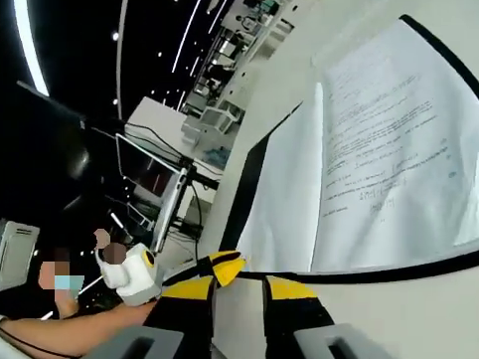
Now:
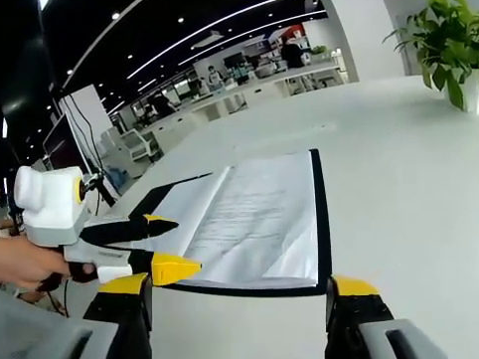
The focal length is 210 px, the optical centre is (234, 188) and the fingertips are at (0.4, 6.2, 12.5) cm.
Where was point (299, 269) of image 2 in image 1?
out of view
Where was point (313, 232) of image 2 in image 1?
out of view
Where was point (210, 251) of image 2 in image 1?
[354, 212]
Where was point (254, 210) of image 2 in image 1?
[389, 122]
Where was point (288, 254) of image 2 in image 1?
out of view
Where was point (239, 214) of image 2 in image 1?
[371, 137]
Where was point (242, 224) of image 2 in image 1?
[383, 151]
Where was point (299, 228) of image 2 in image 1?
[472, 128]
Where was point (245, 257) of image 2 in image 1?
[413, 207]
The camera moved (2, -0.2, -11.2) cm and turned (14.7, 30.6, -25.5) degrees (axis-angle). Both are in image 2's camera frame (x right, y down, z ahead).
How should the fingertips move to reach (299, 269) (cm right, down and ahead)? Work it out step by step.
Same point in image 1: out of view, so can't triangulate
Depth ≈ 19.3 cm
Right of the camera ≈ 6.6 cm
Down from the camera ≈ 8.2 cm
From the fingertips = (right, down, depth) − fingertips = (6.6, 8.2, 19.3) − (0.4, 6.2, 12.5) = (6.2, 2.0, 6.8) cm
If I closed now, would that point be between the fingertips? no
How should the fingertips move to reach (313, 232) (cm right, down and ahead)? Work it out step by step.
Same point in image 1: out of view, so can't triangulate
Depth ≈ 23.8 cm
Right of the camera ≈ 9.6 cm
Down from the camera ≈ 5.3 cm
From the fingertips = (right, down, depth) − fingertips = (9.6, 5.3, 23.8) − (0.4, 6.2, 12.5) = (9.2, -0.9, 11.3) cm
If I closed now, would that point be between the fingertips? no
